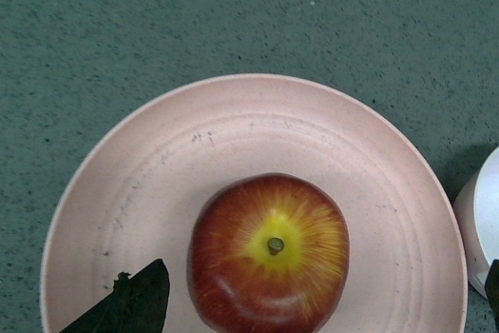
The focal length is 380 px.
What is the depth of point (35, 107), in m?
0.235
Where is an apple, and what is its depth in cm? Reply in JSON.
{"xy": [270, 246], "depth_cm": 15.1}
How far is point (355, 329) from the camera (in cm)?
22.0
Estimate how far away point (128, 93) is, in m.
0.247
